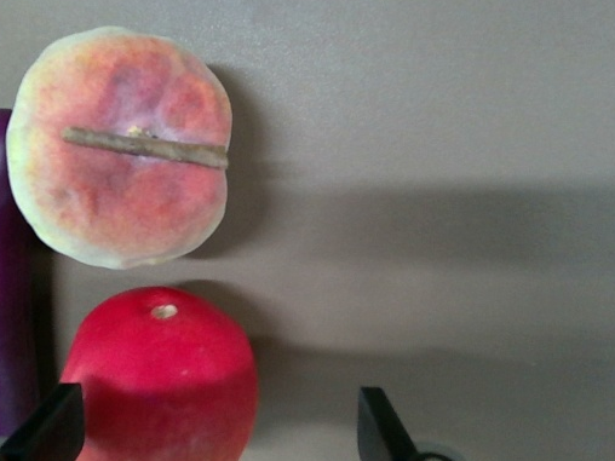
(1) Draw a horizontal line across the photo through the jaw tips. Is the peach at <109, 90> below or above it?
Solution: above
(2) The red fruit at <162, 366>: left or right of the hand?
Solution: left
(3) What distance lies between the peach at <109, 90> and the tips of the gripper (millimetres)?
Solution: roughly 108 mm
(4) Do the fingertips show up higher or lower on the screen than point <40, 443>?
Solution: higher
